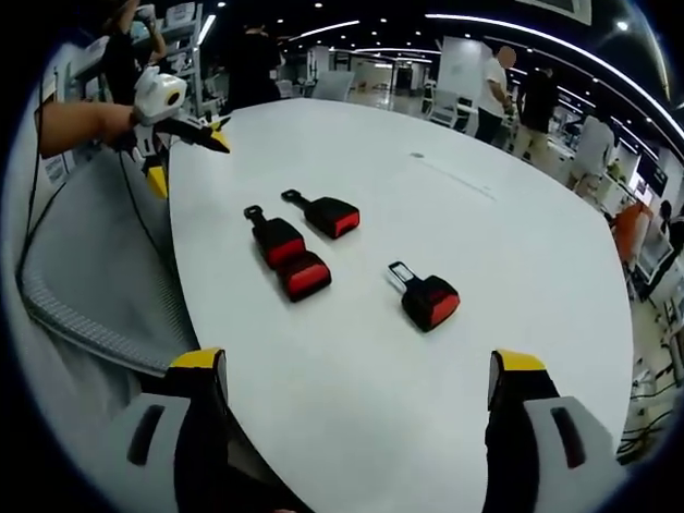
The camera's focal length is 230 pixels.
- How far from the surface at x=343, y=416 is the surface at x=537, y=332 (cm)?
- 26.8cm
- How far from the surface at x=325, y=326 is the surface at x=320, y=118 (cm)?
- 89.7cm
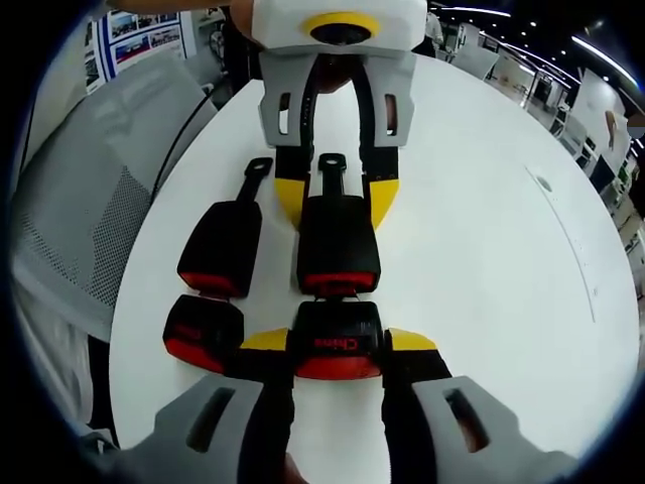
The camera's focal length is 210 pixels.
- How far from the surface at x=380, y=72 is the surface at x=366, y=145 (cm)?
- 5.2cm
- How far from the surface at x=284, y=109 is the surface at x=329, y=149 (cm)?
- 12.0cm
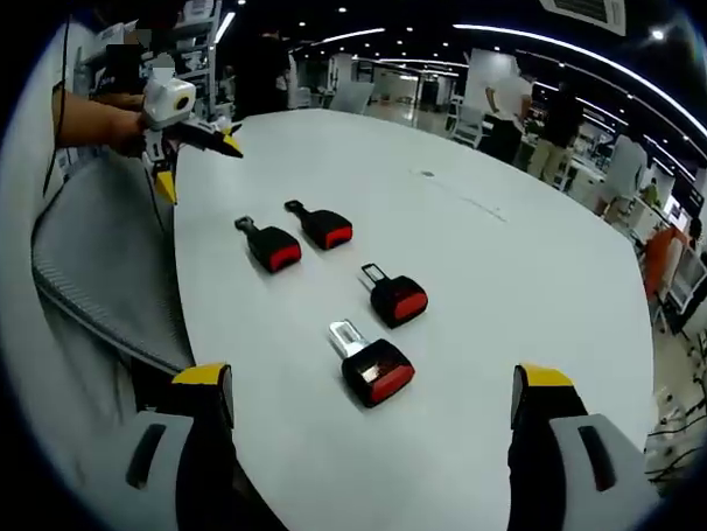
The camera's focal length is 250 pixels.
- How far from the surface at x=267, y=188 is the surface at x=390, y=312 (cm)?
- 39.3cm
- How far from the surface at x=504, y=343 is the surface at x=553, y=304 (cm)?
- 16.1cm
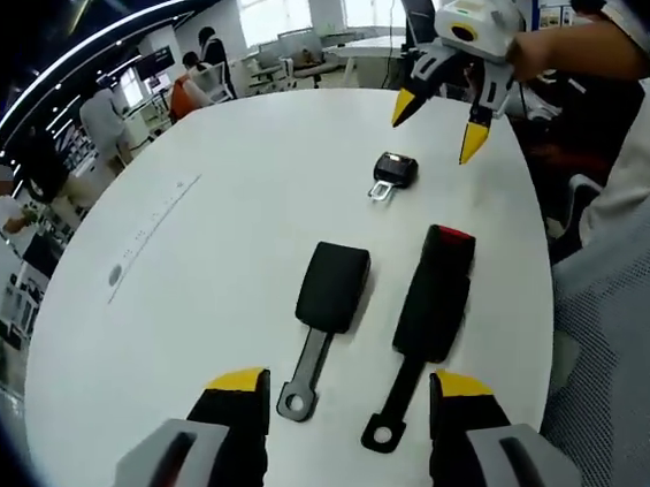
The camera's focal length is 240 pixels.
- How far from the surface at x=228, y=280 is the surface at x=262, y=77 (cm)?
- 406.5cm
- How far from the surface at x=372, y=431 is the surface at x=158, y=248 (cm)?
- 35.1cm
